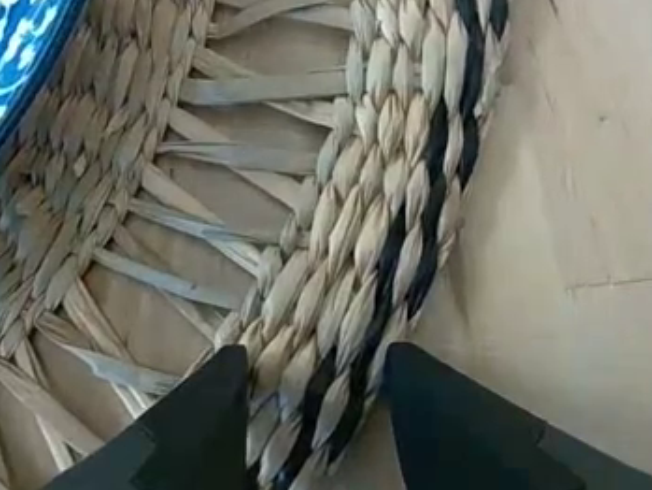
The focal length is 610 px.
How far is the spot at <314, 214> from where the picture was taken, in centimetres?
12.0cm
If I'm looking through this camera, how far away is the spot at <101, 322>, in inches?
4.6in
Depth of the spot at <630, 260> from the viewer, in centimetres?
11.7cm
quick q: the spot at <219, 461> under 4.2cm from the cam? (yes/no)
No
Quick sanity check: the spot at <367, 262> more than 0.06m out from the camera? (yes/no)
Yes
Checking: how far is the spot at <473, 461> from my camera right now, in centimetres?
7.4cm
